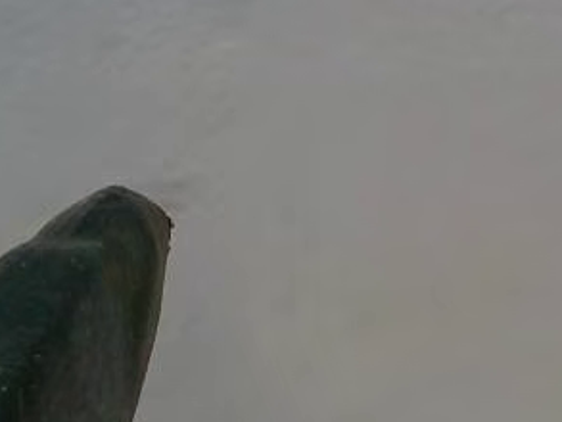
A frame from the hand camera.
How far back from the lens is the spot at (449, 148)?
Depth: 22.9 centimetres.
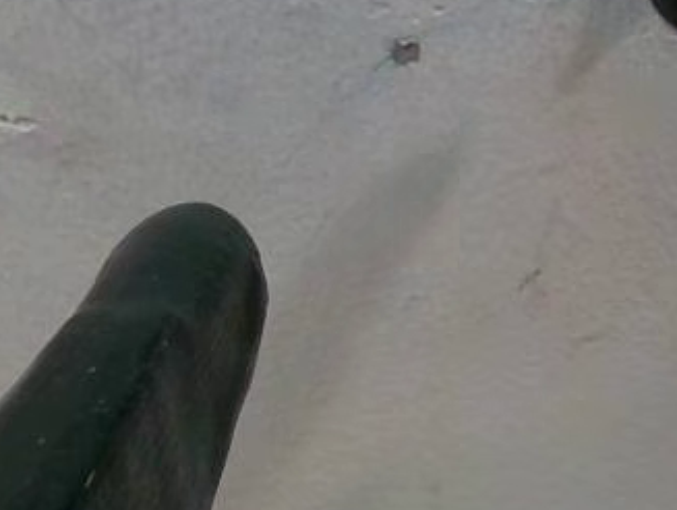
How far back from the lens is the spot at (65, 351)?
Depth: 7.4 centimetres.
